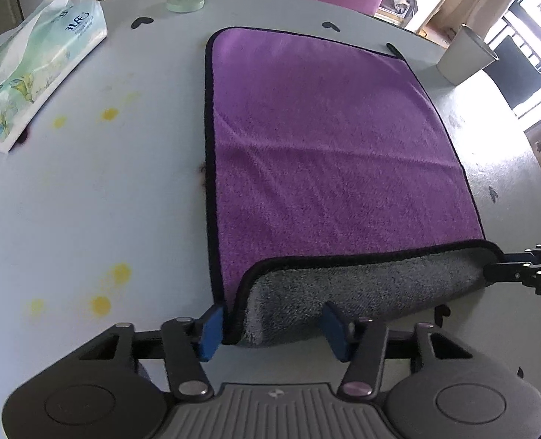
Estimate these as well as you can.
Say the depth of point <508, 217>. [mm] 293 millimeters.
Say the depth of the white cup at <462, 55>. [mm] 320 millimeters.
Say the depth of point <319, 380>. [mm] 167 millimeters.
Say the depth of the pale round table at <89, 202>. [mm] 171 millimeters.
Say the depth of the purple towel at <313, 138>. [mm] 232 millimeters.
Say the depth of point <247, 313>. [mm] 150 millimeters.
